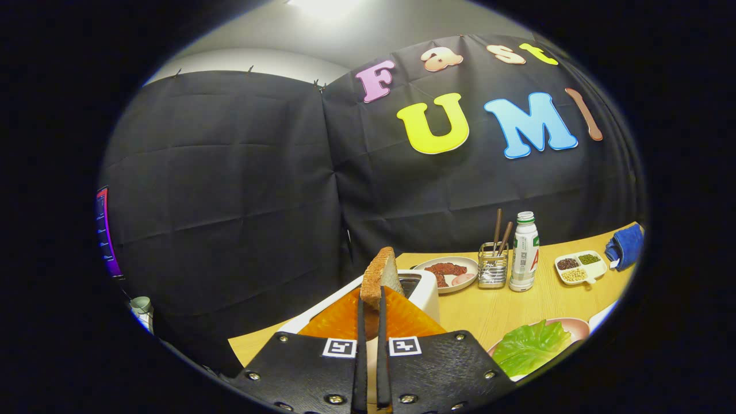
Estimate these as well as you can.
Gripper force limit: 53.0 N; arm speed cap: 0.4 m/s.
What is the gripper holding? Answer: Bread
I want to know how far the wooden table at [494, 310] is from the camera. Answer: 283 millimeters
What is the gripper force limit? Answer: 53.0 N
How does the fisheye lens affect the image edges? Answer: The edges are dark, with a black border around a rounded view.
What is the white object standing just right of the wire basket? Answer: Bottle
